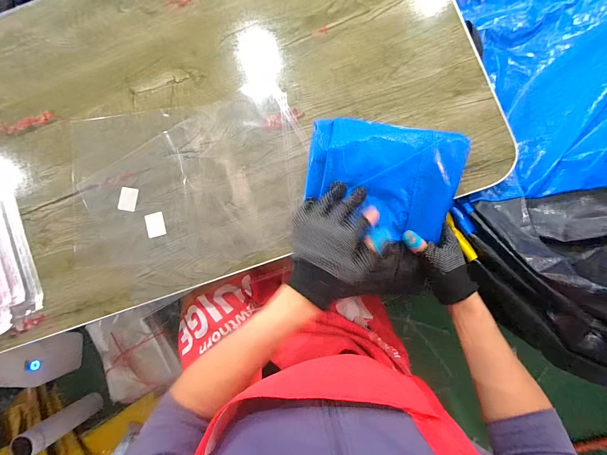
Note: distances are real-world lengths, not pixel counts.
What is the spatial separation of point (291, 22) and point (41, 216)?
538 mm

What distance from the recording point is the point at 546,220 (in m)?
0.449

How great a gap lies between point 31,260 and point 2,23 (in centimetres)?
44.7

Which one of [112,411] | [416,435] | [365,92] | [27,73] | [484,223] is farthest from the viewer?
[112,411]

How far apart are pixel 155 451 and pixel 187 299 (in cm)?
27.4

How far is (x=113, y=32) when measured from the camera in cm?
53.0

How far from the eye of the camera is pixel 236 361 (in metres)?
0.321

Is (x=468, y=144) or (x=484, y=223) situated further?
(x=484, y=223)

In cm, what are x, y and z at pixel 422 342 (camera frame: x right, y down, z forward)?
(34.9, 33.7, 83.4)

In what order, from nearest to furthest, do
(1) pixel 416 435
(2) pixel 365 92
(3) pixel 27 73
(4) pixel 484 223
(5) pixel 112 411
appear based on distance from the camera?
(1) pixel 416 435 < (4) pixel 484 223 < (2) pixel 365 92 < (3) pixel 27 73 < (5) pixel 112 411

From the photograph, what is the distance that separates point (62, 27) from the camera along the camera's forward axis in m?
0.542

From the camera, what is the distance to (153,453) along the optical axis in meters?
0.260

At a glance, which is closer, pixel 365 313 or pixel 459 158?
pixel 459 158

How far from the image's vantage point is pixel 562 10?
0.562m

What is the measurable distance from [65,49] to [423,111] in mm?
653

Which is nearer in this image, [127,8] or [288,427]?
[288,427]

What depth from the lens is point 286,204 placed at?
470 millimetres

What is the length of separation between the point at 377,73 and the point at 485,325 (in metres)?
0.413

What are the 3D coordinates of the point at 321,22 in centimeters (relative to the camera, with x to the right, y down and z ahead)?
(3.1, -34.4, 49.5)

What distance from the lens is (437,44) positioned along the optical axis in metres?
0.479

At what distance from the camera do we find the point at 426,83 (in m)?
0.475

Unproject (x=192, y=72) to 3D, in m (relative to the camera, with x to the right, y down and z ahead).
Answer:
(-0.193, -0.269, 0.509)

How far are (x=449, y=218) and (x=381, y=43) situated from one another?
309mm
